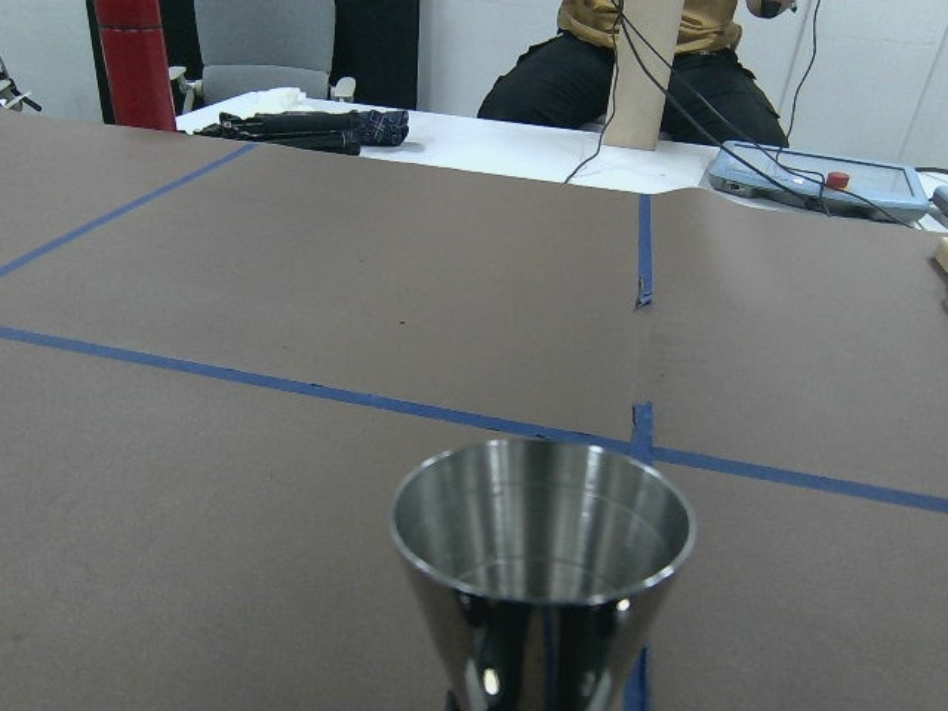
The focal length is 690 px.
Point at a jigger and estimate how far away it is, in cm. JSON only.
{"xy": [544, 548], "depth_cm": 13.2}
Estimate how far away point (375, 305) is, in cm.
43.5
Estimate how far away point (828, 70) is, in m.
2.22
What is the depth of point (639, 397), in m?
0.37
